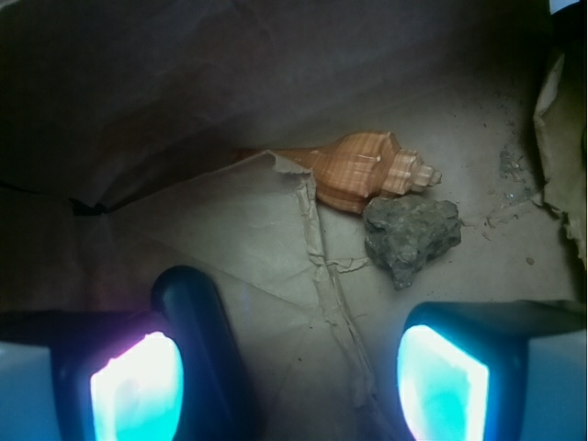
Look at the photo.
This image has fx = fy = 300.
| greater camera distance (the orange-tan spiral seashell at 367,170, the surface at 261,250) | The surface at 261,250. |
| Distance (the grey lumpy rock at 412,235, the plastic pickle at 203,334) | 9 cm. |
| viewer distance to the plastic pickle at 203,334 | 12 cm. |
| range to the surface at 396,294 | 13 cm. |
| the grey lumpy rock at 412,235 depth value | 10 cm. |
| estimated depth of the surface at 514,15 | 12 cm. |
| the surface at 265,422 camera depth | 12 cm. |
